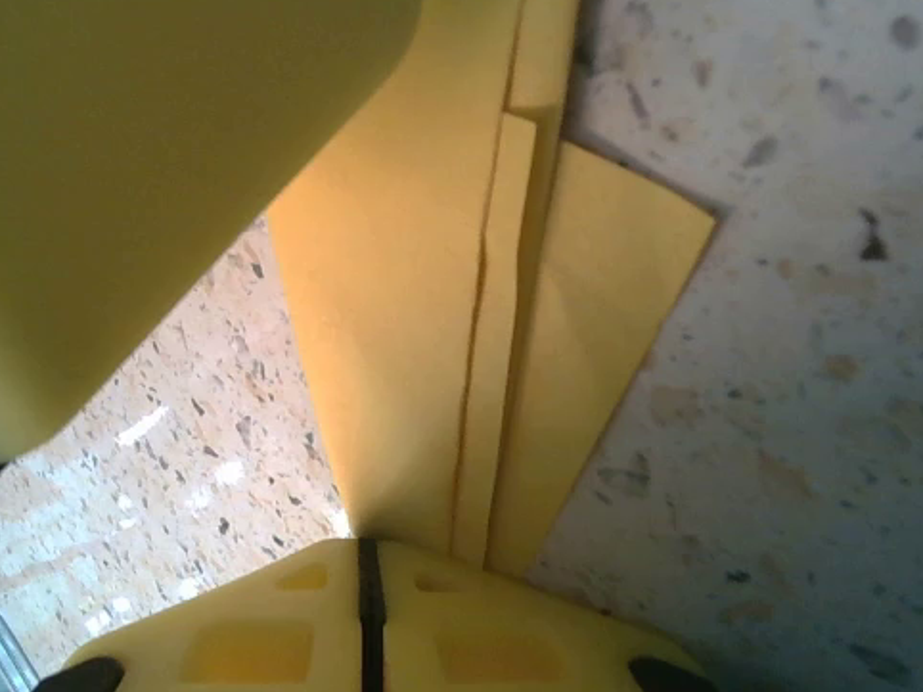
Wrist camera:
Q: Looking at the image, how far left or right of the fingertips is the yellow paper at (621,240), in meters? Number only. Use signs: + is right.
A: +0.018
